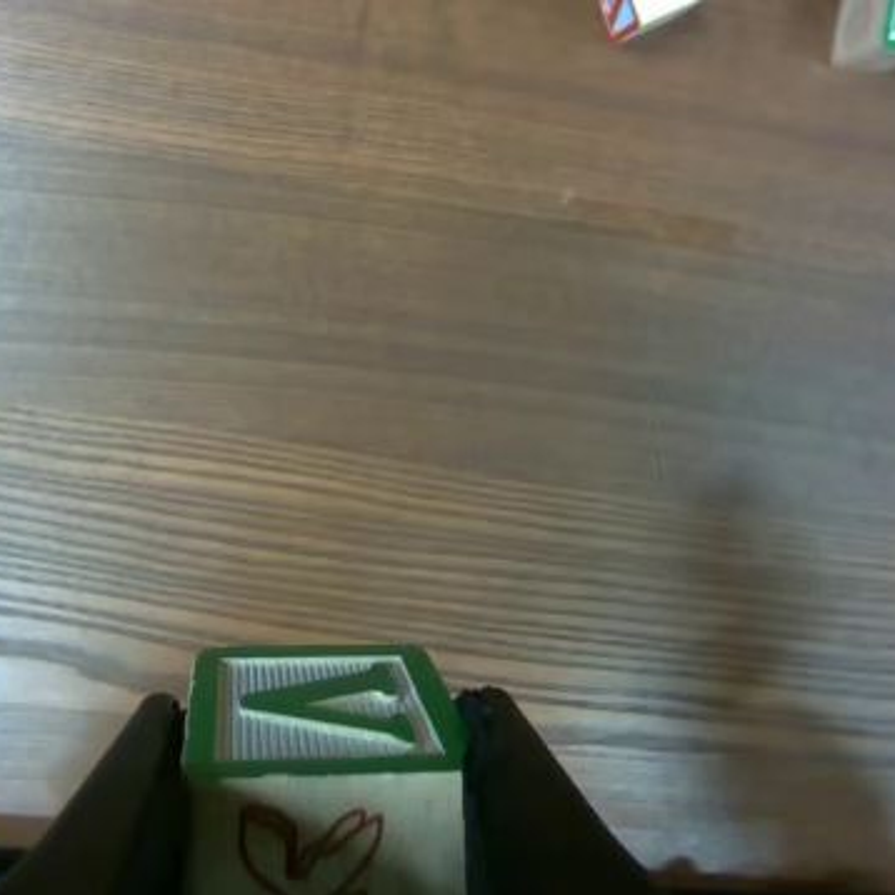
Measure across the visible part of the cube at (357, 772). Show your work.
Actual size ≈ 2.6 cm
Edge pixels: (186, 772), (461, 772)
Size in the image = 461 - 186 = 275 px
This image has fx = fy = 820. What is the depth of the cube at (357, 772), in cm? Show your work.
Depth = focal length * actual size / size in the image = 820 * 2.6 / 275 = 7.8 cm
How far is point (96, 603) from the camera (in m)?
0.395
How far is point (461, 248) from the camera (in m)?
0.372
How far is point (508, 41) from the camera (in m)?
0.359
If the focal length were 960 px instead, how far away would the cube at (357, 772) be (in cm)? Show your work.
Depth = focal length * actual size / size in the image = 960 * 2.6 / 275 = 9.1 cm
